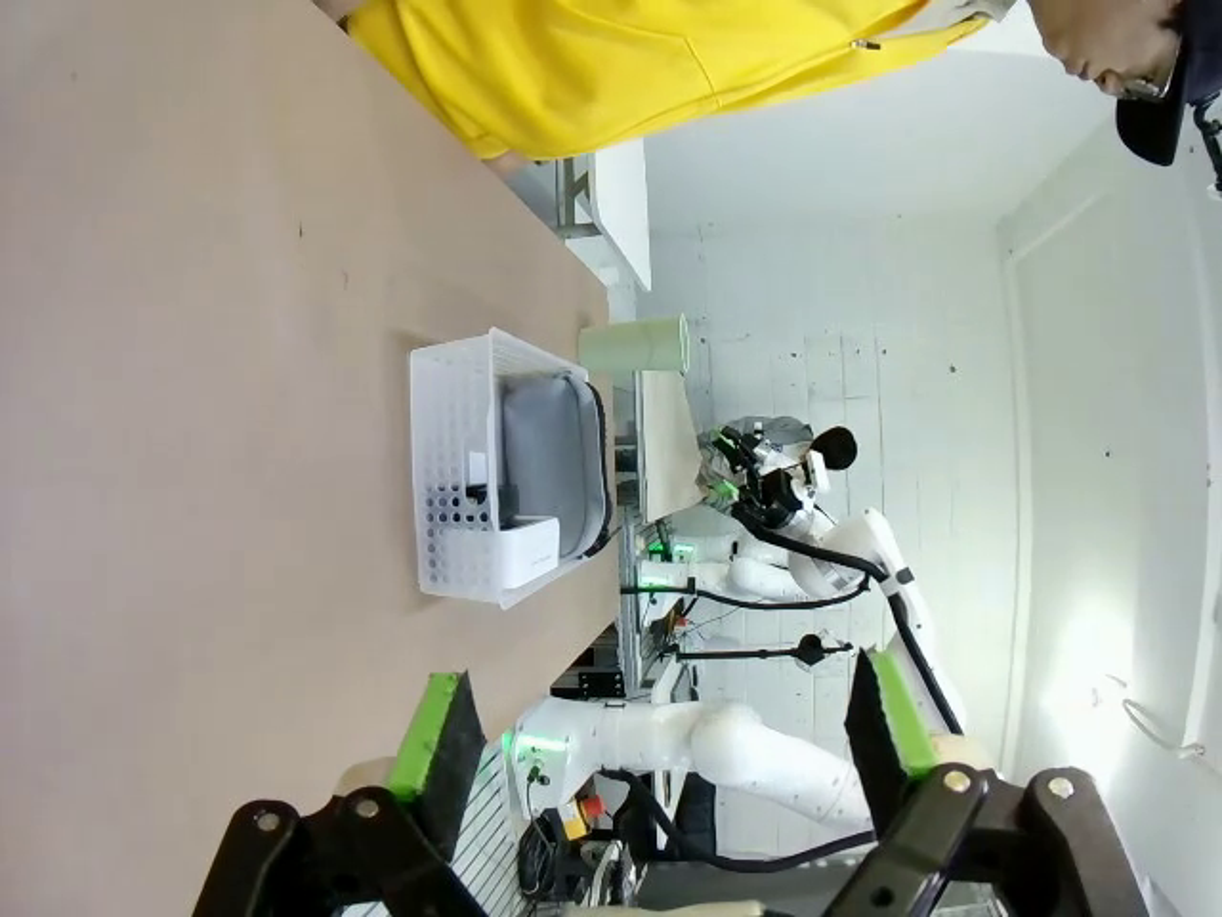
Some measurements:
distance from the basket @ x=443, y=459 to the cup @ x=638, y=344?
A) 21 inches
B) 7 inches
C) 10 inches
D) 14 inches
A)

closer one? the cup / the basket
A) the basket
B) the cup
A)

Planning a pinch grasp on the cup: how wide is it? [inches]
3 inches

